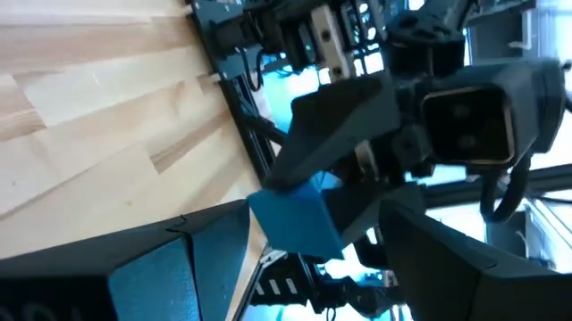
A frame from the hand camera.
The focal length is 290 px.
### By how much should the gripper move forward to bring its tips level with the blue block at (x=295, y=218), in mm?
6 millimeters

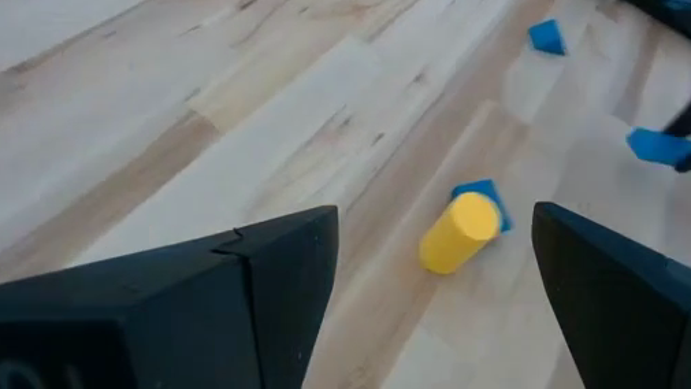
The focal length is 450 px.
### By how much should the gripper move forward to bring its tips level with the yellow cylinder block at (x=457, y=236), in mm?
123 millimeters

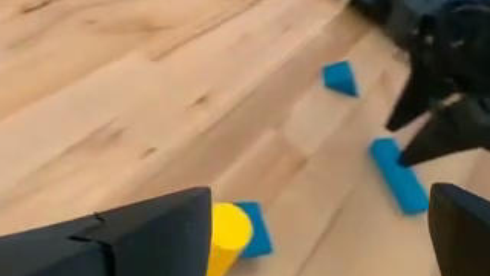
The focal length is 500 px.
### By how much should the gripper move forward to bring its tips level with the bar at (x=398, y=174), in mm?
323 millimeters

